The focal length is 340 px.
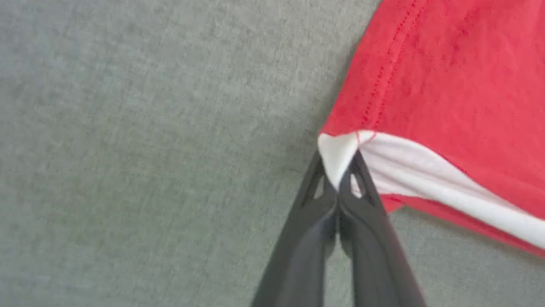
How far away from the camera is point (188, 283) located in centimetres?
13.4

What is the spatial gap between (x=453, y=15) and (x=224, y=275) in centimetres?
15.6

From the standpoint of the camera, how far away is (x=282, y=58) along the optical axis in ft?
0.45

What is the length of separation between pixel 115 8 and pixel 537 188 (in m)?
0.20

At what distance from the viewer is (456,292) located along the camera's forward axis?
16.9cm

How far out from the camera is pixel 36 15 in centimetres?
11.9

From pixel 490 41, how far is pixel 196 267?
169mm

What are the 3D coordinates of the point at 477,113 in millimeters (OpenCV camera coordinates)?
(98, -19, 151)

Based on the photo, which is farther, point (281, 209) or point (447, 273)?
point (447, 273)

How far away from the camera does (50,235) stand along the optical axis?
0.409 ft

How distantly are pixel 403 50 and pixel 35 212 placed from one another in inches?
5.95

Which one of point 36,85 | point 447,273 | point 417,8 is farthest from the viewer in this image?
point 447,273

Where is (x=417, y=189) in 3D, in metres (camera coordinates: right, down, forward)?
(0.061, 0.015, 0.139)

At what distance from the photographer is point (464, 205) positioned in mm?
141

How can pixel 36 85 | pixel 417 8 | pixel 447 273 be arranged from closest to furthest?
pixel 36 85, pixel 417 8, pixel 447 273

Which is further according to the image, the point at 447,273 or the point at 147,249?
the point at 447,273

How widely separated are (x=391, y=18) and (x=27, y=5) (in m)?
0.14

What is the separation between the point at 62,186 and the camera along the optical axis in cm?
12.5

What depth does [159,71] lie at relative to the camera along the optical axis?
0.13 meters

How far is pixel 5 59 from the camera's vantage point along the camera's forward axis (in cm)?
11.9

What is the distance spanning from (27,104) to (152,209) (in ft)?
0.17

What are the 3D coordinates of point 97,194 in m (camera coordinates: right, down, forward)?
(-0.059, 0.014, 0.127)

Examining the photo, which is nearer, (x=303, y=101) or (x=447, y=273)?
(x=303, y=101)
